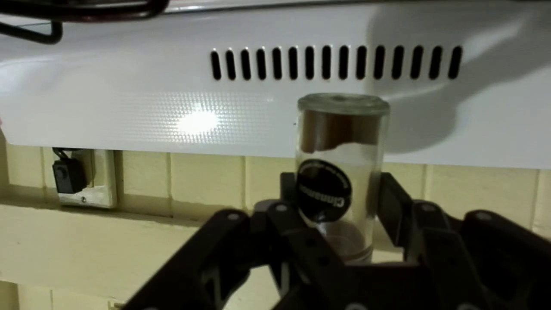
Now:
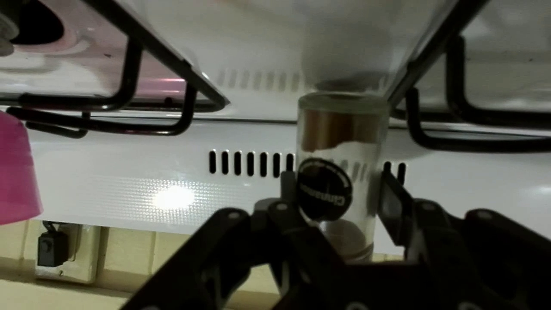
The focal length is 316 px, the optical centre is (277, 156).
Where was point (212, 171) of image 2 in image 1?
[216, 77]
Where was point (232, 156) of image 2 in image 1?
[238, 55]
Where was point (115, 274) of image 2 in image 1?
[136, 198]
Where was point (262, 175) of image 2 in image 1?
[277, 77]
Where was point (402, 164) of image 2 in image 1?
[457, 48]
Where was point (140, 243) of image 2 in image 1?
[156, 166]
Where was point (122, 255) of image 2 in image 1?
[140, 179]
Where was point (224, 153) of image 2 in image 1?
[228, 53]
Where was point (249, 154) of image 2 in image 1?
[259, 51]
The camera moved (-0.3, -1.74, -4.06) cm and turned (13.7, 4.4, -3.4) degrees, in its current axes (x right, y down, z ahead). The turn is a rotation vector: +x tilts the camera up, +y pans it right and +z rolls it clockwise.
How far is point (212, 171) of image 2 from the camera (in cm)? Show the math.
Same point in image 1: (216, 77)
Lens distortion: small
Corrected for the turn = (216, 77) rotated by (-13.7, -4.4, 3.4) degrees = (195, 149)
Disparity in y = 149 - 171 = -22 px
Pixels from centre = 149 - 156 = -7 px
Depth = (focal length * move down - pixels from centre * move ahead) / disparity = (316 * (-1.74) - (-7) * (-4.06)) / (-22) = (-549.84 - 28.42) / (-22) = -578.26 / (-22) = 26.3 cm
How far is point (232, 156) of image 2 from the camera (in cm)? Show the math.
Same point in image 1: (238, 55)
Lens distortion: small
Corrected for the turn = (238, 55) rotated by (-13.7, -4.4, 3.4) degrees = (219, 130)
Disparity in y = 130 - 156 = -26 px
Pixels from centre = 130 - 156 = -26 px
Depth = (focal length * move down - pixels from centre * move ahead) / disparity = (316 * (-1.74) - (-26) * (-4.06)) / (-26) = (-549.84 - 105.56) / (-26) = -655.4 / (-26) = 25.2 cm
